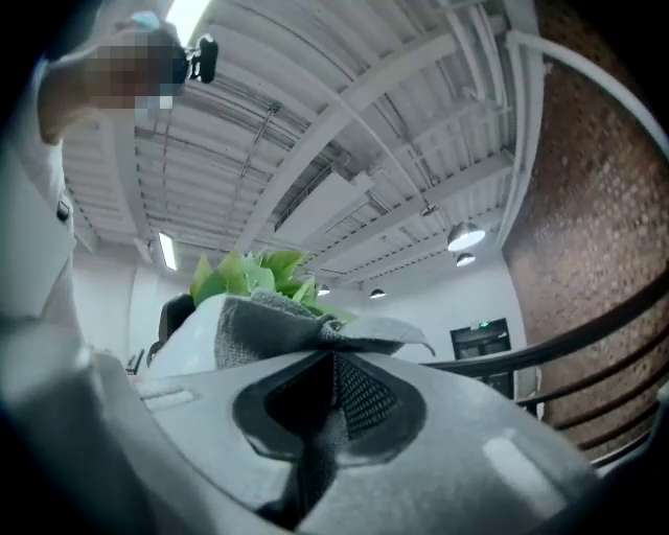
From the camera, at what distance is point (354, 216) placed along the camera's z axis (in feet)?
9.019

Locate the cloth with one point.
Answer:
(303,319)

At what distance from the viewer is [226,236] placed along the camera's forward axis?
8.684 feet

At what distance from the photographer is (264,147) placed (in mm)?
1352

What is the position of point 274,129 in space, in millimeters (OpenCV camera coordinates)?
(-619, -1382, 1185)

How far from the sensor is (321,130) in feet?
3.497

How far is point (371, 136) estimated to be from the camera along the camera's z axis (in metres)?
1.391

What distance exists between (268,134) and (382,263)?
4283 mm

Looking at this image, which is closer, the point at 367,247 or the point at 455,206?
the point at 455,206

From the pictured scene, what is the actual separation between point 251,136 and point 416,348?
670.5cm

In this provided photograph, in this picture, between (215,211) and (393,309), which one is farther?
(393,309)

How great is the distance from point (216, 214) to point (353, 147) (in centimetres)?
222.4

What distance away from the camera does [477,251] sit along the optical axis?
4.100 metres

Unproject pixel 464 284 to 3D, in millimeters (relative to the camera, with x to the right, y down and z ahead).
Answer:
(4096, 468, 4320)

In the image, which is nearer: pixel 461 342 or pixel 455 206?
pixel 455 206

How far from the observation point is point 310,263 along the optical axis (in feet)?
13.792

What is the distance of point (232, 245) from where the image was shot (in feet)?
9.661

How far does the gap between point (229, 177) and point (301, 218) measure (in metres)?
1.084
